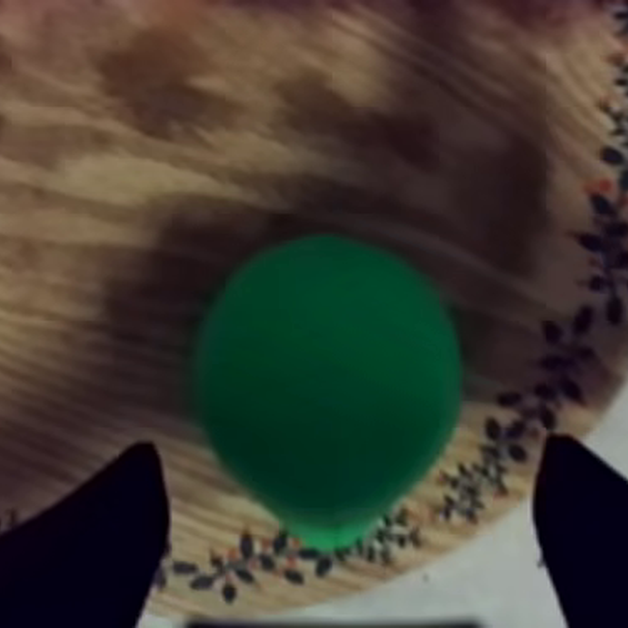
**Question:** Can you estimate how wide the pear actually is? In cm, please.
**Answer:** 5.8 cm

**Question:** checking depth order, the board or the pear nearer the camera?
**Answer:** The pear

